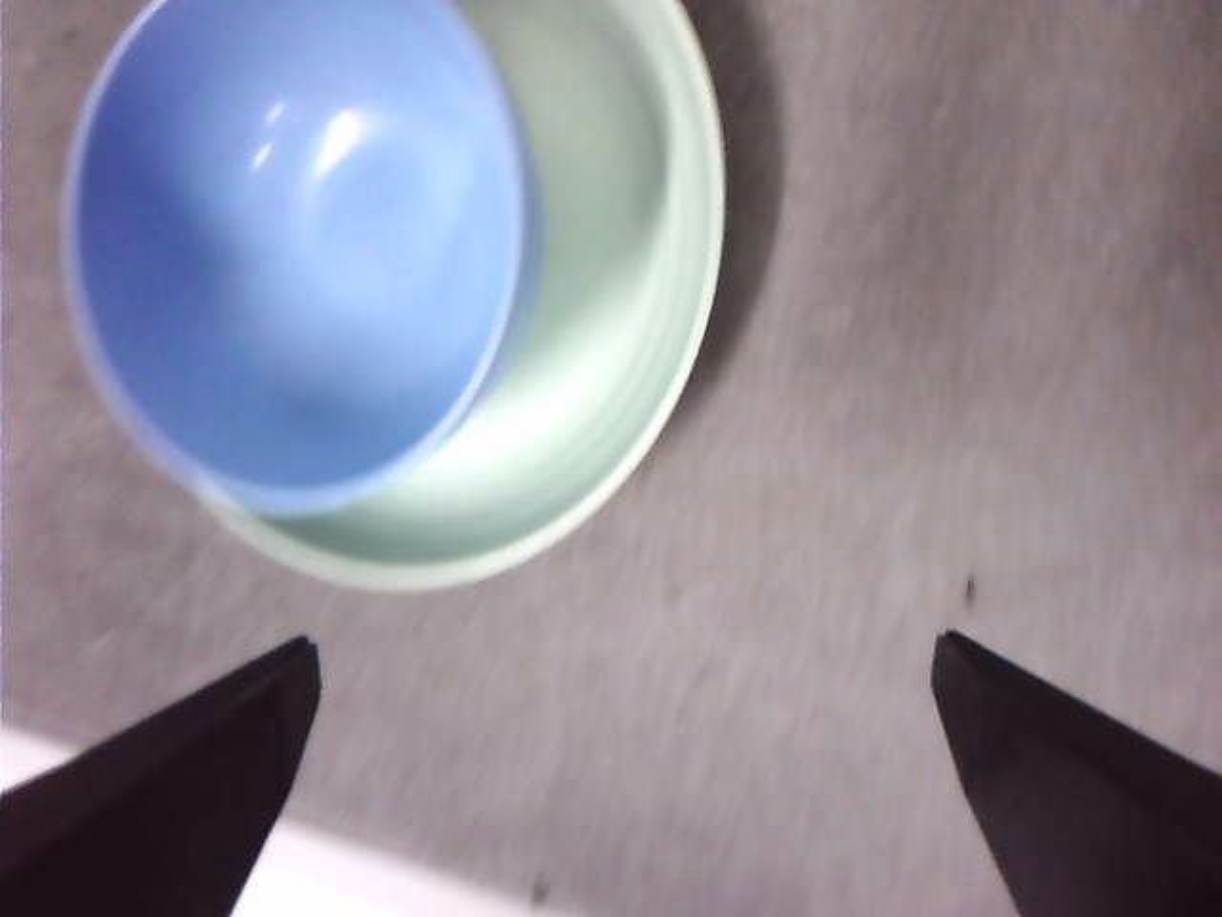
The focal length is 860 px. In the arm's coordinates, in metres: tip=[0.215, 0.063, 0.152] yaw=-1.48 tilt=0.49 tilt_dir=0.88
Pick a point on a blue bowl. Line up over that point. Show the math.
Blue bowl: pixel (296, 247)
Spot straight below the gripper: (789, 547)
Error right in the image ≈ -0.159 m
Error up in the image ≈ 0.091 m
Image right, in the arm's axes = (cos(yaw), sin(yaw)) = (cos(-1.48), sin(-1.48)) = (0.091, -0.996)
Image up, in the arm's axes = (-sin(yaw), cos(yaw)) = (0.996, 0.091)
Move = error right × image right + error up × image up = -0.159 × (0.091, -0.996) + 0.091 × (0.996, 0.091) = (0.076, 0.167) m
Target = tip + move = (0.215, 0.063) + (0.076, 0.167) = (0.291, 0.230) m
Distance to move = √(0.076² + 0.167²) = 0.183 m
Lined up to begin with (within 0.02 m)? 0.183 ≥ 0.02, so no
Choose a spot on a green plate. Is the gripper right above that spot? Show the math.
Green plate: pixel (611, 247)
Spot straight below the gripper: (789, 547)
Error right in the image ≈ -0.053 m
Error up in the image ≈ 0.087 m
Image right, in the arm's axes = (cos(yaw), sin(yaw)) = (cos(-1.48), sin(-1.48)) = (0.091, -0.996)
Image up, in the arm's axes = (-sin(yaw), cos(yaw)) = (0.996, 0.091)
Move = error right × image right + error up × image up = -0.053 × (0.091, -0.996) + 0.087 × (0.996, 0.091) = (0.082, 0.061) m
Target = tip + move = (0.215, 0.063) + (0.082, 0.061) = (0.297, 0.124) m
Distance to move = √(0.082² + 0.061²) = 0.102 m
Lined up (within 0.02 m)? 0.102 ≥ 0.02, so no
